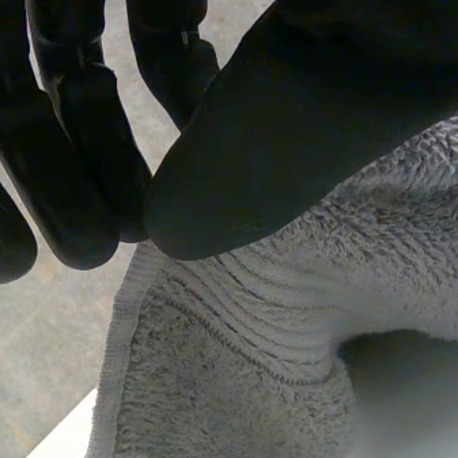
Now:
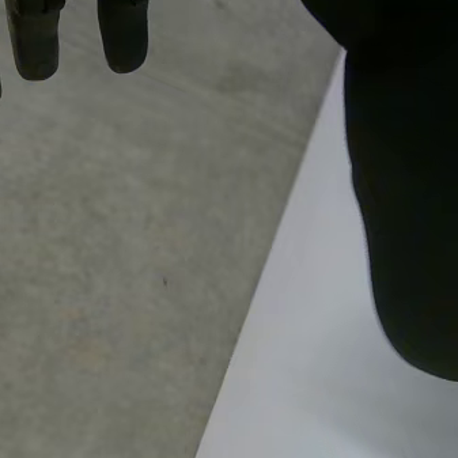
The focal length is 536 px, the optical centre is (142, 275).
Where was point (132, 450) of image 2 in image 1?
[42, 361]
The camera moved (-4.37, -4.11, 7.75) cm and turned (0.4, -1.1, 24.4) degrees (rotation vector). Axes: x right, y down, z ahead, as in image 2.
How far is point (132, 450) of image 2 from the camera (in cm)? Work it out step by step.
In image 1: (42, 361)
Lens distortion: small
Without the rotation = (42, 361) rotated by (-0.4, 1.1, -24.4) degrees = (97, 396)
Shift in y = 396 - 450 = -54 px
Pixels from centre = 396 - 275 = 121 px
Depth = (focal length * move down - pixels from centre * move ahead) / shift = (536 * (-4.11) - 121 * 7.75) / (-54) = (-2202.96 - 937.75) / (-54) = -3140.71 / (-54) = 58.2 cm
